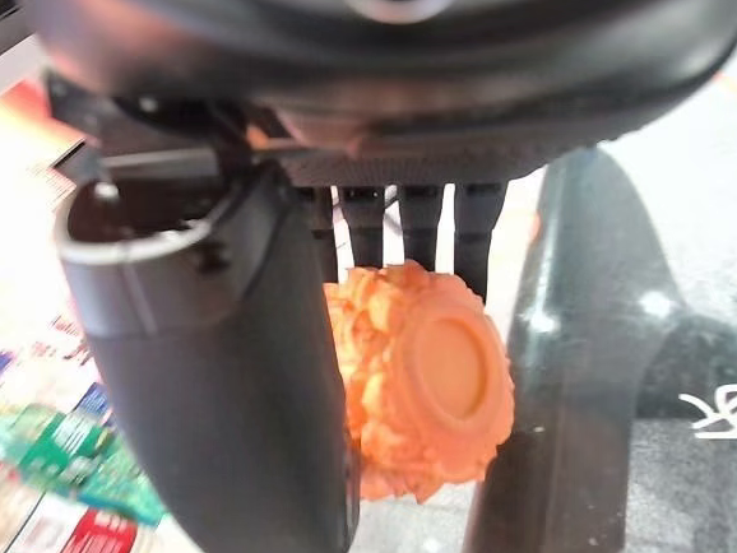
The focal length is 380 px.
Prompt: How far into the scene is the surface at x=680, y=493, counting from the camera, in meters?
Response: 0.100

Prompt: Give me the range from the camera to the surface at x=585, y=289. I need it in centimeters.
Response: 17.1

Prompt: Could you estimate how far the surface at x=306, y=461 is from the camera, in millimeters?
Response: 62

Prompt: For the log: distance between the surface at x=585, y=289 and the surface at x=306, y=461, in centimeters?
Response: 15.6

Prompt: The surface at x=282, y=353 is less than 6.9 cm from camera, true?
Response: Yes

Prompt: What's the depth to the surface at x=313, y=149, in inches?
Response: 2.4

